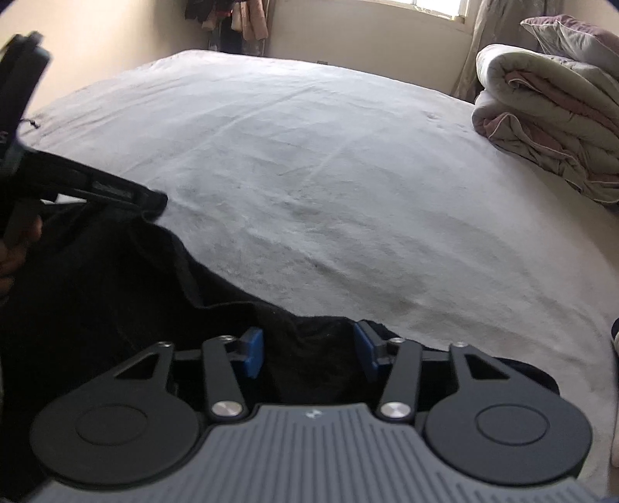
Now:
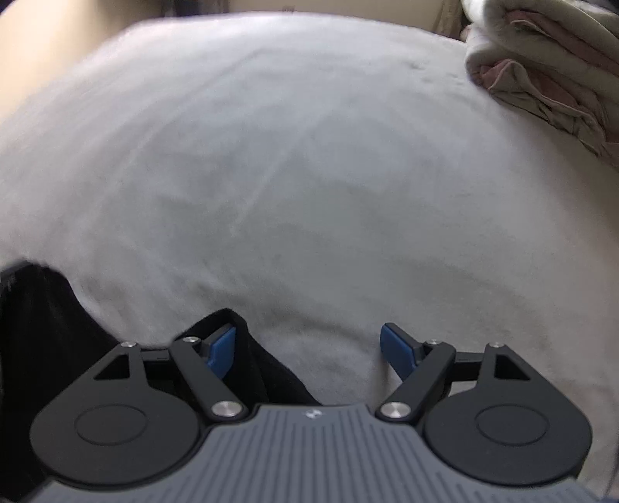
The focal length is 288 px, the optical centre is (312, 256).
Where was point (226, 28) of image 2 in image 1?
[275, 67]
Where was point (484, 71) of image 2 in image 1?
[486, 123]
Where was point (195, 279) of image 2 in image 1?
[280, 197]
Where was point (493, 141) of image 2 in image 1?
[486, 167]
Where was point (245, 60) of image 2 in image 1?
[298, 92]
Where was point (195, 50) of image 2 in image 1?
[252, 78]
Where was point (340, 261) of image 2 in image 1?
[379, 203]
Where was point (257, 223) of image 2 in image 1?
[323, 178]
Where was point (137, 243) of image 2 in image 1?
[230, 175]
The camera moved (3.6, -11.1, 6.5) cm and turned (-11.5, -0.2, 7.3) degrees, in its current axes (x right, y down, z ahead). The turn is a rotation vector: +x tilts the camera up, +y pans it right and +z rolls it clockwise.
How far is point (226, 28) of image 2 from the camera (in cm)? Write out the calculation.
In image 1: (275, 67)
Lens distortion: too large to triangulate
Depth ≈ 61.8 cm
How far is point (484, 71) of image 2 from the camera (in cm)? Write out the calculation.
In image 1: (486, 123)
Lens distortion: too large to triangulate
Depth ≈ 39.0 cm
